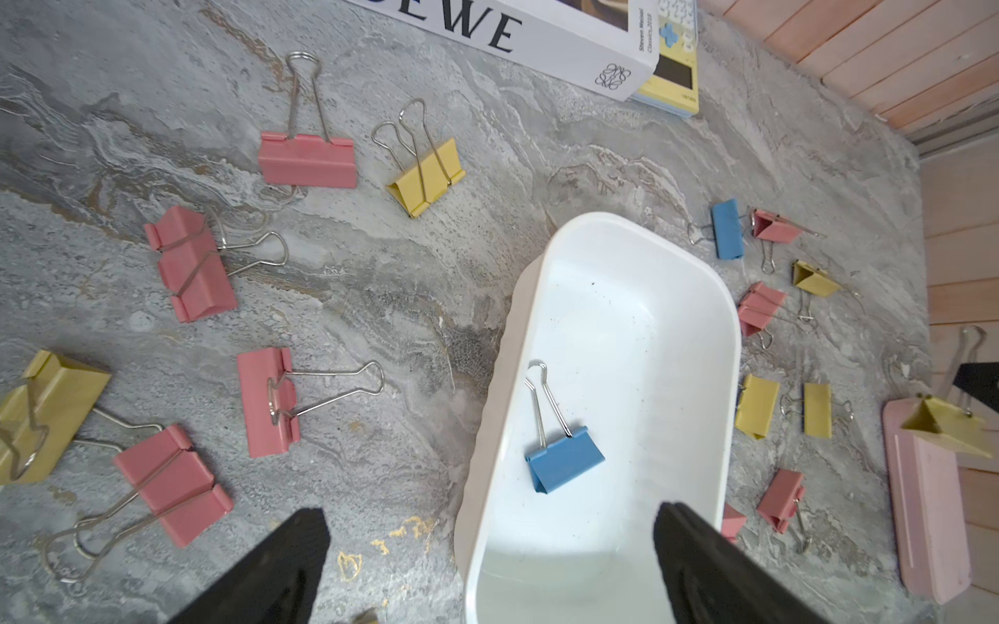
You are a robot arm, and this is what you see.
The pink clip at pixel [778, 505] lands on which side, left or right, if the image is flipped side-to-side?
left
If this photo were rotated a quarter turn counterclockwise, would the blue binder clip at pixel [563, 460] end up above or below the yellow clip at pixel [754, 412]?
below
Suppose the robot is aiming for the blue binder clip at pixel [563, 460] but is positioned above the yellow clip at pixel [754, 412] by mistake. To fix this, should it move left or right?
left
